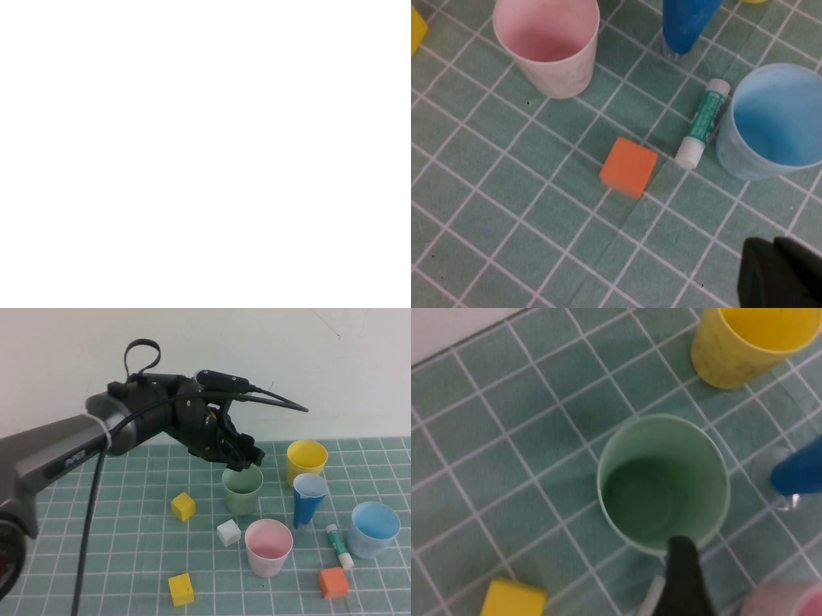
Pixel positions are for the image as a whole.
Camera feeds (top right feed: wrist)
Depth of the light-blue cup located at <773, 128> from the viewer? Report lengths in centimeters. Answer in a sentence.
In camera coordinates, the light-blue cup located at <773, 128> has a depth of 36.7 cm.
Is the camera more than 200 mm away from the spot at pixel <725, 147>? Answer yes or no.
yes
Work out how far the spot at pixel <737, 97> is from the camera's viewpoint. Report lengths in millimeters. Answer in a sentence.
The spot at pixel <737, 97> sits 322 mm from the camera.
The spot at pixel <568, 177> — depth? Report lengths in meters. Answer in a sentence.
The distance between the lens and the spot at pixel <568, 177> is 0.357 m.
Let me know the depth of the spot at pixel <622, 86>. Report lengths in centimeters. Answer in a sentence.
The estimated depth of the spot at pixel <622, 86> from the camera is 37.9 cm.
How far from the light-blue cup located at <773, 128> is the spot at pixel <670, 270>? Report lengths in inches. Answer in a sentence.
The vector from the spot at pixel <670, 270> to the light-blue cup located at <773, 128> has a length of 6.5 in.
